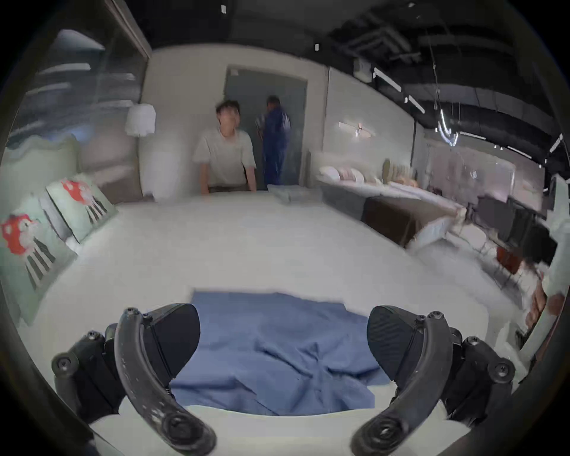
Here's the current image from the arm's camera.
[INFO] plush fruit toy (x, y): Not found
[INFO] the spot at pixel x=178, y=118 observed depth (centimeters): 181
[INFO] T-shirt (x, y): x=271, y=345
